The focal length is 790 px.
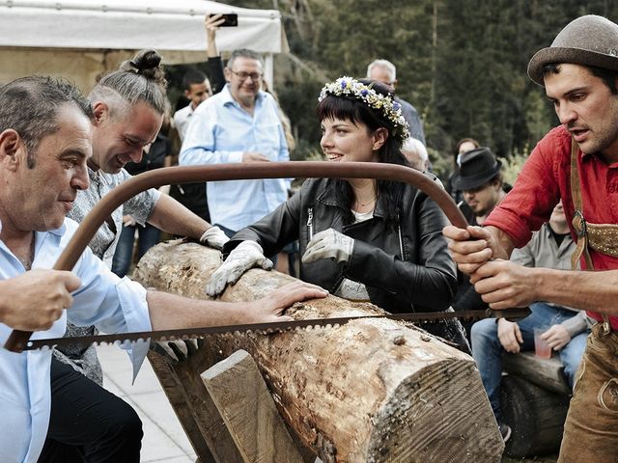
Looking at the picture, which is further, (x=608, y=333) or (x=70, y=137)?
(x=608, y=333)

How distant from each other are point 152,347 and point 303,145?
17667 millimetres

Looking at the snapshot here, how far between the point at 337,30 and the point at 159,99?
21142mm

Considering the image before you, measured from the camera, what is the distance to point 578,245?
3066 millimetres

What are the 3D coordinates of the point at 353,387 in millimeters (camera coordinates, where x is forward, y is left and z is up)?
(2359, -134, -466)

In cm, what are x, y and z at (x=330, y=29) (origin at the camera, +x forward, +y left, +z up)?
(2438, -67, 624)

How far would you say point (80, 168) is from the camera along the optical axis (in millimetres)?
2523

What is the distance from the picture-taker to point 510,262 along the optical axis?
2.56m

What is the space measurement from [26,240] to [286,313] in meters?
0.94

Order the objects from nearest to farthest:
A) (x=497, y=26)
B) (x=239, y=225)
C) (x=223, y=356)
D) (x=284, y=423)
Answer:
(x=284, y=423)
(x=223, y=356)
(x=239, y=225)
(x=497, y=26)

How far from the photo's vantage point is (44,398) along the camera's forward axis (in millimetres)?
2521

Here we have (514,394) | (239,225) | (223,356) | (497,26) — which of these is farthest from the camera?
(497,26)

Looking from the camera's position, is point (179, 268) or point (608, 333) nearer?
point (608, 333)

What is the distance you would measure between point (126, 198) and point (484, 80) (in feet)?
70.7

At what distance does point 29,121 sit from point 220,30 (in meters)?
5.69

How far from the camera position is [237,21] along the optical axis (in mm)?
7512

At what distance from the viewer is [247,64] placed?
20.8 feet

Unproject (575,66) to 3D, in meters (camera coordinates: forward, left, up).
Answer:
(2.79, -0.94, 0.58)

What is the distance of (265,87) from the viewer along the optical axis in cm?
753

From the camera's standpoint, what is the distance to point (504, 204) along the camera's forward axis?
3.15 metres

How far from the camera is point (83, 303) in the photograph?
277 centimetres

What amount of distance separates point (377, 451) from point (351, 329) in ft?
1.62
